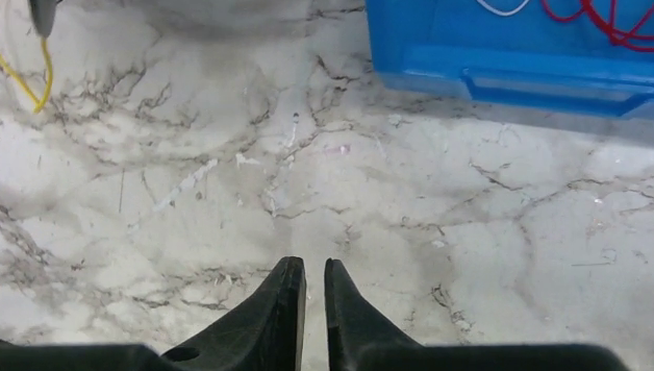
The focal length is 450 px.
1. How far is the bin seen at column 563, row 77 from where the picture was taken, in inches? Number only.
7.3
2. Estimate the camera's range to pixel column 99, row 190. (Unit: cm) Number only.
32.7
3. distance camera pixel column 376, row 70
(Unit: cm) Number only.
20.9
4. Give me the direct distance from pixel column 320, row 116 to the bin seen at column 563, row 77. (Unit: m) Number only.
0.136
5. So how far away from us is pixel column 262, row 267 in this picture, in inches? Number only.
11.1
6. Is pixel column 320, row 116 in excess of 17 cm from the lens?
yes
